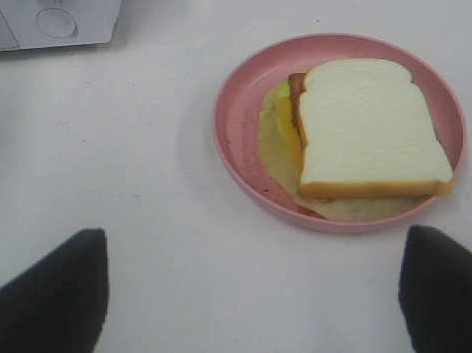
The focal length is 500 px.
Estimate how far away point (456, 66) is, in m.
0.499
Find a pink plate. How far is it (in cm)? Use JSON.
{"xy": [238, 107], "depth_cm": 46.0}
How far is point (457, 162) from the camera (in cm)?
39.2
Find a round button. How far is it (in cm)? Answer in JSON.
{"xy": [55, 22], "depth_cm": 48.8}
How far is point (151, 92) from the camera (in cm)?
49.0
